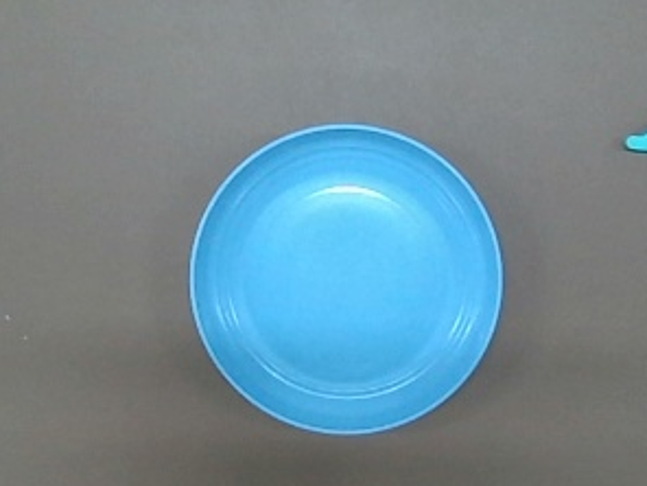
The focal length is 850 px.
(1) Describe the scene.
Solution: A round, shiny blue plate sits on a plain grey-brown surface, with nothing on it. At the right edge, the tip of a teal object is partly in view.
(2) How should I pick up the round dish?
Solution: Grip it by the rim.
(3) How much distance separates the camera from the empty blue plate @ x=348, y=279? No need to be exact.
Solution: ~55 centimeters
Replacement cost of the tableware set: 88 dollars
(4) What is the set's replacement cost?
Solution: The replacement cost is 88 dollars.
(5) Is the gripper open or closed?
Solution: The gripper's fingers can't be clearly seen, so I can't tell.
